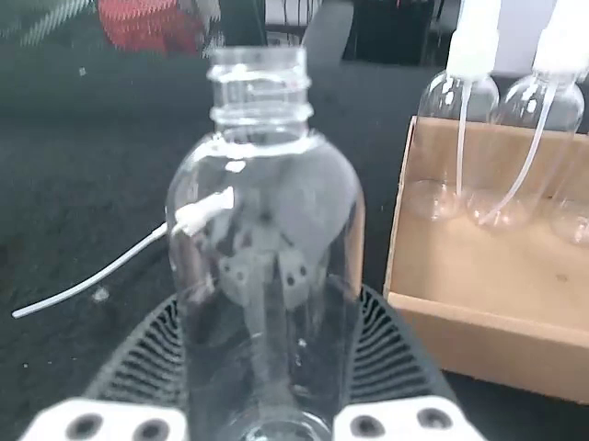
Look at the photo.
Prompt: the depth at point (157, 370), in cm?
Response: 12 centimeters.

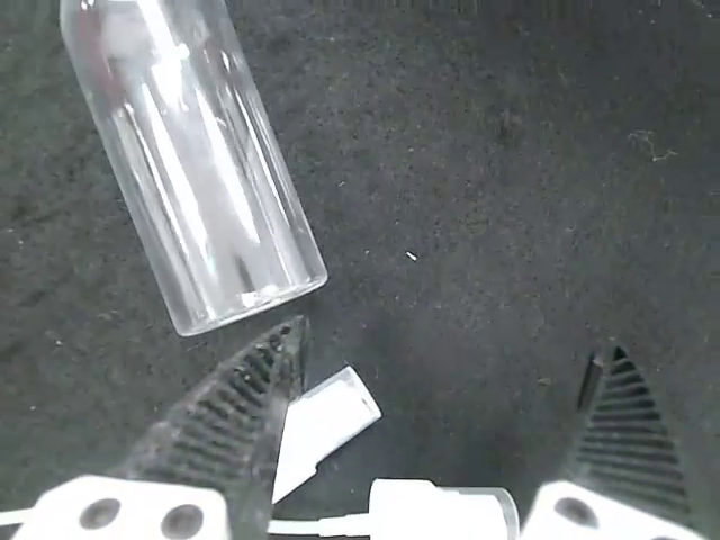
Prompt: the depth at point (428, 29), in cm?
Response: 16 centimeters.

